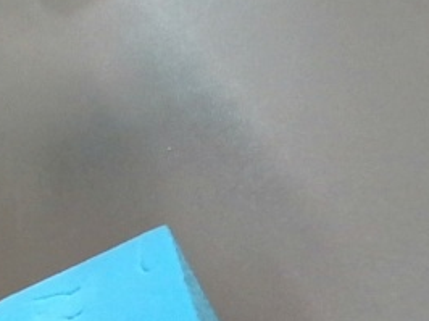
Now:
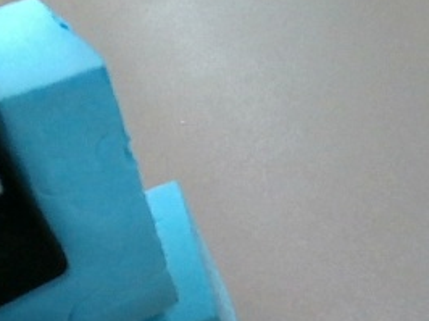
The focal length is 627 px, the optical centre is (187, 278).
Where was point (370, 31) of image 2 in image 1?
[353, 49]
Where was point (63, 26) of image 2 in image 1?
moved
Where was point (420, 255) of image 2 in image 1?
[414, 284]
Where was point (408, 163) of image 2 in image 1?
[398, 187]
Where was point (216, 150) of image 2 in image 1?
[205, 178]
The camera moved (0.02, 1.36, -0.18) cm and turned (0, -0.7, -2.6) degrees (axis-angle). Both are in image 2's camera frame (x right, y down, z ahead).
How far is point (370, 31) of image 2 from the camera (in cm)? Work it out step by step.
Same point in image 1: (353, 49)
Lens distortion: small
With the camera's turn undone = (353, 49) rotated by (0, 0.7, 2.6) degrees = (371, 56)
Shift in y = 56 - 31 = 25 px
Pixels from centre = 56 - 278 = -222 px
Depth = (focal length × move down - pixels from centre × move ahead) / shift = (627 × 1.36 - (-222) × (-0.18)) / 25 = (852.72 - 39.96) / 25 = 812.76 / 25 = 32.5 cm
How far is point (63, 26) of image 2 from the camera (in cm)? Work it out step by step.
Same point in image 1: it moved, so can't triangulate
Depth by eye ≈ 12.3 cm
